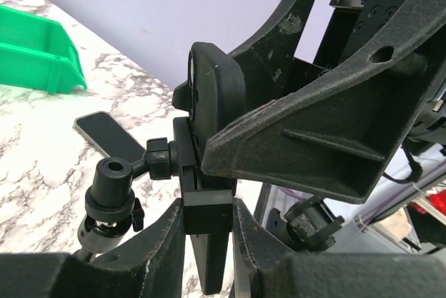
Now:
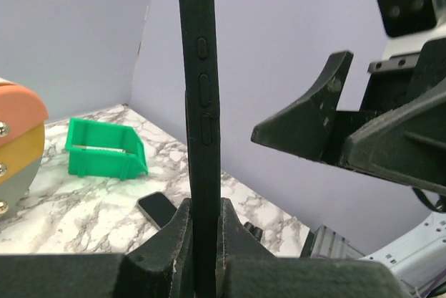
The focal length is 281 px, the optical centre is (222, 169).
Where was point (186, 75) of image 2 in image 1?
moved
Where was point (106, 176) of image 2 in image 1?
[28, 87]
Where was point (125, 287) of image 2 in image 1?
on the gripper
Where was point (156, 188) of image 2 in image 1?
[99, 107]
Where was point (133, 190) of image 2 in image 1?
[67, 107]
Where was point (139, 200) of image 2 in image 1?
[77, 120]
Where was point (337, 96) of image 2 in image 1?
moved
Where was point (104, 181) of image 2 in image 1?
[25, 93]
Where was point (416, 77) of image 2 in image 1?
moved
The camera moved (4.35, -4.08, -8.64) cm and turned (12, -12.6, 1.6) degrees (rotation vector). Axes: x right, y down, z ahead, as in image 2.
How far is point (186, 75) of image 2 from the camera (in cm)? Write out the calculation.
In image 1: it moved, so can't triangulate
Estimated depth ≈ 9.9 cm
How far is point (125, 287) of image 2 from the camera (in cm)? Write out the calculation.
In image 1: it moves with the camera, so can't triangulate
Estimated depth ≈ 3.8 cm
